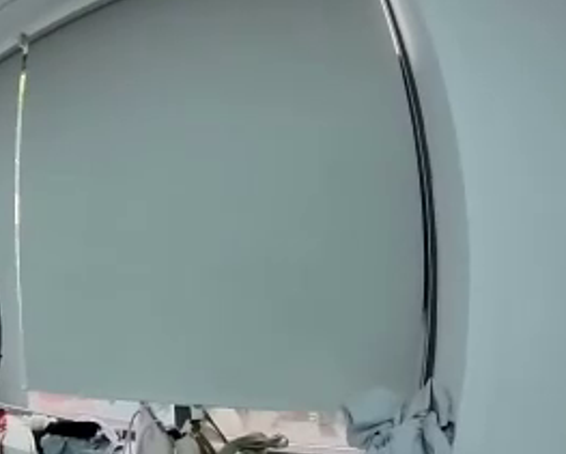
Seen from the camera, of pixel (274, 188) and pixel (151, 450) the further one is pixel (274, 188).
Of pixel (39, 194) and pixel (478, 336), the one nearer the lens is pixel (478, 336).
Pixel (478, 336) lies at a distance from pixel (274, 188) of about 0.8 m.
Pixel (248, 82) is at a depth of 1.3 m.
The estimated depth of pixel (136, 420) from the camera is 1.0 m.
The estimated depth of pixel (229, 117) from the camera is 1.3 m.
